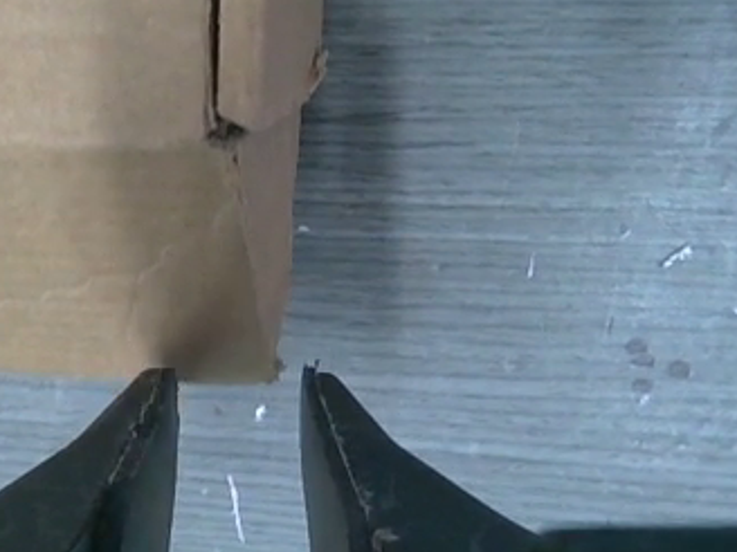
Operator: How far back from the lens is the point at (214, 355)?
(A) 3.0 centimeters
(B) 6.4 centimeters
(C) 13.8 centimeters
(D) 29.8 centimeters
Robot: C
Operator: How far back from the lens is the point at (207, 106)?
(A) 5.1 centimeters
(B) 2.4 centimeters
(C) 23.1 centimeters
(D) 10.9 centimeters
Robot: D
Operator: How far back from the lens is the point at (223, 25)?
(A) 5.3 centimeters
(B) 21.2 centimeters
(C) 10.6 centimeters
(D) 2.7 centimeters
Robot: C
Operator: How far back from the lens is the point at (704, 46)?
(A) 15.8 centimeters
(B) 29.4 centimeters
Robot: A
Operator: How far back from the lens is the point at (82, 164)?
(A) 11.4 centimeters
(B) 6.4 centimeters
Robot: A
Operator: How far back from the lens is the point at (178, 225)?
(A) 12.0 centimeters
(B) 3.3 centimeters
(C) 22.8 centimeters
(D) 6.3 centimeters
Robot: A
